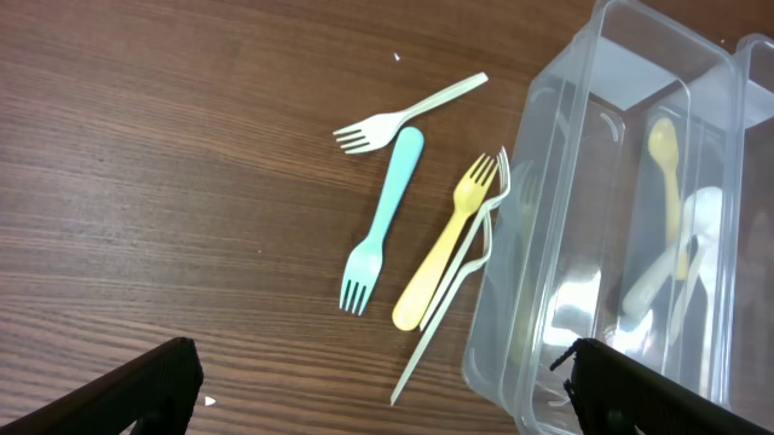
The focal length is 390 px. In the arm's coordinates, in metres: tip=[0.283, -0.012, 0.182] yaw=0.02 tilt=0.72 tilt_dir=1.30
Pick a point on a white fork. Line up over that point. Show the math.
White fork: at (367, 137)
Where the gripper would land: (318, 325)
Error right in the picture ≈ 0.032 m
Error up in the picture ≈ 0.147 m
Picture right, in the arm's axes = (cos(yaw), sin(yaw)) = (cos(0.02), sin(0.02)) = (1.000, 0.020)
Picture up, in the arm's axes = (-sin(yaw), cos(yaw)) = (-0.020, 1.000)
Move = error right × picture right + error up × picture up = 0.032 × (1.000, 0.020) + 0.147 × (-0.020, 1.000) = (0.029, 0.148) m
Goal = tip + move = (0.283, -0.012) + (0.029, 0.148) = (0.312, 0.136) m
Length of the move = √(0.029² + 0.148²) = 0.151 m
Lined up to begin with (within 0.02 m)? 0.151 ≥ 0.02, so no
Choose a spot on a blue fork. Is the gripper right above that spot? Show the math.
Blue fork: at (364, 264)
Where the gripper would land: (318, 325)
Error right in the picture ≈ 0.032 m
Error up in the picture ≈ 0.044 m
Picture right, in the arm's axes = (cos(yaw), sin(yaw)) = (cos(0.02), sin(0.02)) = (1.000, 0.020)
Picture up, in the arm's axes = (-sin(yaw), cos(yaw)) = (-0.020, 1.000)
Move = error right × picture right + error up × picture up = 0.032 × (1.000, 0.020) + 0.044 × (-0.020, 1.000) = (0.031, 0.045) m
Goal = tip + move = (0.283, -0.012) + (0.031, 0.045) = (0.314, 0.033) m
Length of the move = √(0.031² + 0.045²) = 0.055 m
Lined up (within 0.02 m)? 0.055 ≥ 0.02, so no
